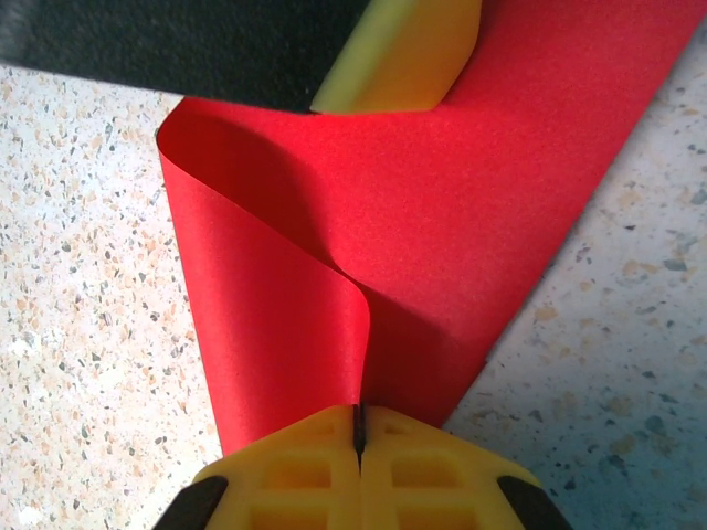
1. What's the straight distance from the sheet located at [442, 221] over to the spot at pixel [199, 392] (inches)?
3.2 in
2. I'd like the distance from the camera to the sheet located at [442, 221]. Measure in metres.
0.083 m
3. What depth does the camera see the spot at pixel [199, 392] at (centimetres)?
11.8 cm
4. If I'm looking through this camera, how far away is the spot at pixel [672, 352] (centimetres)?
7.3 cm
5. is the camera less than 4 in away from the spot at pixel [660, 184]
Yes
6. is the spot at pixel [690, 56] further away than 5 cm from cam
Yes
